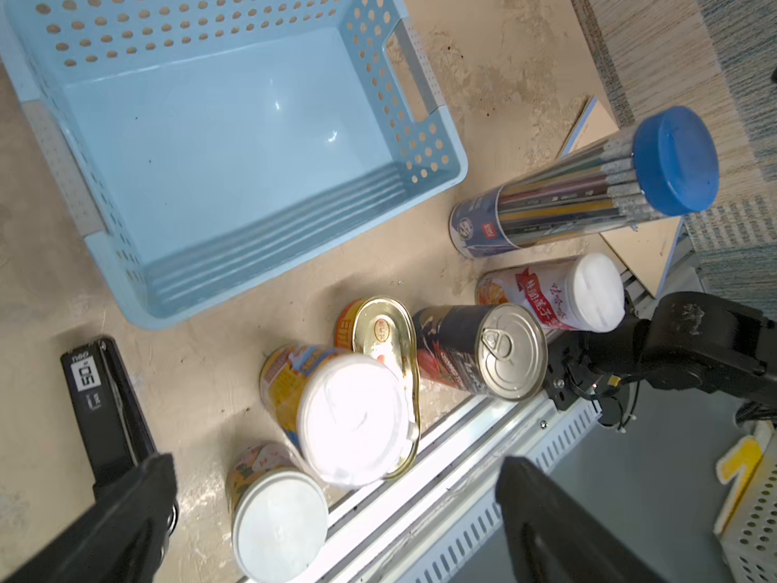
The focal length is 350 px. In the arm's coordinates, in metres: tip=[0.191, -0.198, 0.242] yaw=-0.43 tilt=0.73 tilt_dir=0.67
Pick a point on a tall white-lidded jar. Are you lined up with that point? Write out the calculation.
Tall white-lidded jar: pixel (349, 415)
Where the gripper would land if it went straight down: (243, 381)
Gap right in the picture: about 0.041 m
Gap up in the picture: about -0.005 m
Picture right, in the arm's axes = (cos(yaw), sin(yaw)) = (cos(-0.43), sin(-0.43)) = (0.909, -0.417)
Picture up, in the arm's axes = (-sin(yaw), cos(yaw)) = (0.417, 0.909)
Move = gap right * picture right + gap up * picture up = 0.041 * (0.909, -0.417) + (-0.005) * (0.417, 0.909) = (0.035, -0.022) m
New position = tip + move = (0.191, -0.198) + (0.035, -0.022) = (0.226, -0.220) m
Length of the move = sqrt(0.035^2 + (-0.022)^2) = 0.041 m
Lined up (within 0.02 m)? 0.041 >= 0.02, so no
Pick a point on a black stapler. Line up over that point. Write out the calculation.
Black stapler: pixel (105, 404)
Where the gripper would land if it went straight down: (243, 381)
Gap right in the picture: about -0.093 m
Gap up in the picture: about -0.006 m
Picture right, in the arm's axes = (cos(yaw), sin(yaw)) = (cos(-0.43), sin(-0.43)) = (0.909, -0.417)
Picture up, in the arm's axes = (-sin(yaw), cos(yaw)) = (0.417, 0.909)
Move = gap right * picture right + gap up * picture up = -0.093 * (0.909, -0.417) + (-0.006) * (0.417, 0.909) = (-0.087, 0.033) m
New position = tip + move = (0.191, -0.198) + (-0.087, 0.033) = (0.104, -0.165) m
Length of the move = sqrt((-0.087)^2 + 0.033^2) = 0.093 m
Lined up to begin with (within 0.02 m)? 0.093 >= 0.02, so no
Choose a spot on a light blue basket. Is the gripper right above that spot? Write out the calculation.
Light blue basket: pixel (203, 36)
Where the gripper would land if it went straight down: (243, 381)
Gap right in the picture: about -0.049 m
Gap up in the picture: about 0.272 m
Picture right, in the arm's axes = (cos(yaw), sin(yaw)) = (cos(-0.43), sin(-0.43)) = (0.909, -0.417)
Picture up, in the arm's axes = (-sin(yaw), cos(yaw)) = (0.417, 0.909)
Move = gap right * picture right + gap up * picture up = -0.049 * (0.909, -0.417) + 0.272 * (0.417, 0.909) = (0.069, 0.268) m
New position = tip + move = (0.191, -0.198) + (0.069, 0.268) = (0.260, 0.070) m
Length of the move = sqrt(0.069^2 + 0.268^2) = 0.277 m
Lined up (within 0.02 m)? 0.277 >= 0.02, so no
